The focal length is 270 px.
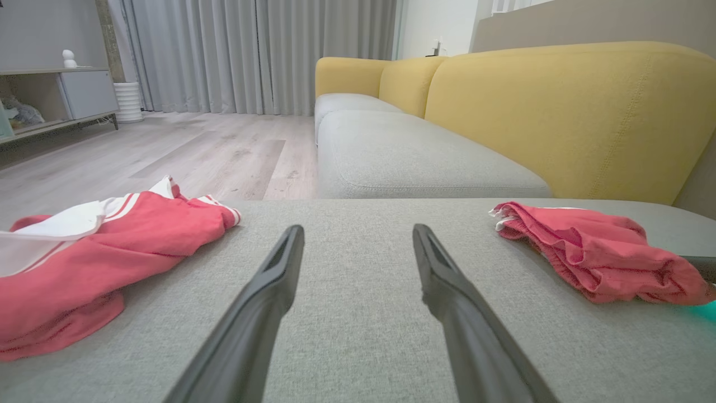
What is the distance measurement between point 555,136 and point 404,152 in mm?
410

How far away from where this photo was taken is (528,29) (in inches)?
47.66

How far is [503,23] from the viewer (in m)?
1.377

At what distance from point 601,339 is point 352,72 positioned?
9.111 ft

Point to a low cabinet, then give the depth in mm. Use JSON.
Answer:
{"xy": [55, 94], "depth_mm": 1728}

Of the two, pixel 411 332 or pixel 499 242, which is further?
pixel 499 242

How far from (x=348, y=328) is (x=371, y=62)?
9.312 feet

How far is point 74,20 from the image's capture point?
2.107 meters

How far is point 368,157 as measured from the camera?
0.704 m

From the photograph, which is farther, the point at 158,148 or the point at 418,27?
the point at 418,27

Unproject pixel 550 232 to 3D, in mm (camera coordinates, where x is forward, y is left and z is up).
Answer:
(256, -183, -18)

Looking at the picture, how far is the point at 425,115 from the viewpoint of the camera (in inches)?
62.34

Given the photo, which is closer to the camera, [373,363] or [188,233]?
[373,363]

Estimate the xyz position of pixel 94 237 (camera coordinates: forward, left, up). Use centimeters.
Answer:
(20.7, 20.7, -1.9)

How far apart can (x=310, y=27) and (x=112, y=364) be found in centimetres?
366.8

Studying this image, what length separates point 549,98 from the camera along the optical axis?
74.3 centimetres

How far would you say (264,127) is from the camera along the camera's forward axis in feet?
8.834

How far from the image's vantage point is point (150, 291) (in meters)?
0.226
